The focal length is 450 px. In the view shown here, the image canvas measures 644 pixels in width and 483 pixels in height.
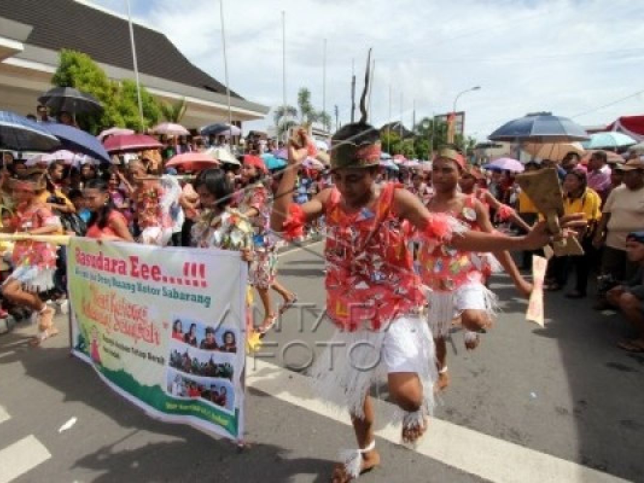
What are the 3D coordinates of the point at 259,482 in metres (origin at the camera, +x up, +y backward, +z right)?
(-1.37, -2.58, -0.35)

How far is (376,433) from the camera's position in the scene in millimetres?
3071

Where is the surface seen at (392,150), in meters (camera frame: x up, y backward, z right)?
(8.32, -41.71, 6.40)

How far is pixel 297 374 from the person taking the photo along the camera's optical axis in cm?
393

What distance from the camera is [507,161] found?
12.6 m

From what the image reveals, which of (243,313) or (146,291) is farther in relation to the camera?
(146,291)

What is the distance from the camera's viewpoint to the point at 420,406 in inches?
93.9

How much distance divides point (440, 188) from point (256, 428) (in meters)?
2.37

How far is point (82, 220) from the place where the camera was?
665cm

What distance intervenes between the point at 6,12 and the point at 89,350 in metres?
18.3

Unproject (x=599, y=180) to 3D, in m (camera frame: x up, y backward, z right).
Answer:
(1.13, -8.58, 5.16)

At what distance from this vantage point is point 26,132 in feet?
15.6

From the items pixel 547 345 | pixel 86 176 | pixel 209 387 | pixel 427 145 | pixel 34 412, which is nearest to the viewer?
pixel 209 387

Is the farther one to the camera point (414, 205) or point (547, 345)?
point (547, 345)

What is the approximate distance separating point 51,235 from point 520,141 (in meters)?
8.76

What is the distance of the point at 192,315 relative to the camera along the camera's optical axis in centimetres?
291

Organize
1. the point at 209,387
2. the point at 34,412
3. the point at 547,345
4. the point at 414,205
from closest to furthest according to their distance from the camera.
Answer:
the point at 414,205, the point at 209,387, the point at 34,412, the point at 547,345

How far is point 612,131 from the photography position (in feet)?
48.6

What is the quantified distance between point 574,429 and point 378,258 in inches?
77.0

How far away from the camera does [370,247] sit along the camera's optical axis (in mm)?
2454

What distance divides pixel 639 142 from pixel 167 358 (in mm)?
15887

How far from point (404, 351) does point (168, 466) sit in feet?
5.24

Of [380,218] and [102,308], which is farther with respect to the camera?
[102,308]
